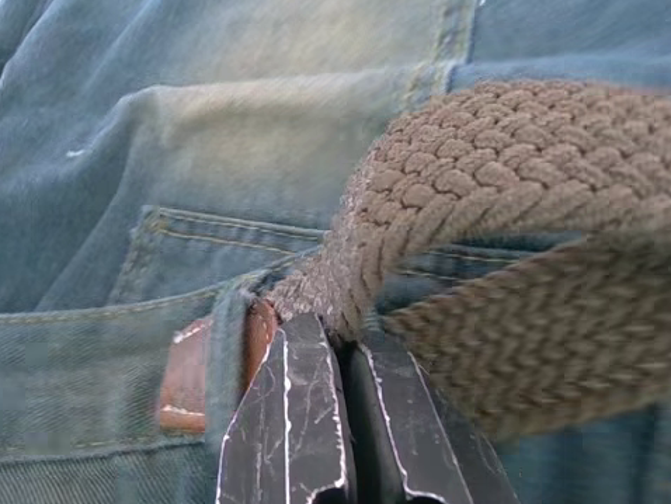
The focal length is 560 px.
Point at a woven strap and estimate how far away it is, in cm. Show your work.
Location: (618, 320)
Opposite edges: (506, 83), (506, 437)
Apparent size = 437 - 83 = 354 px
Actual size ≈ 5.9 cm
Distance from the camera = focal length × actual size / apparent size = 560 × 5.9 / 354 = 9.3 cm
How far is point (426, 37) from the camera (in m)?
0.17
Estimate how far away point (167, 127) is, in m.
0.19
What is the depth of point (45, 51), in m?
0.24
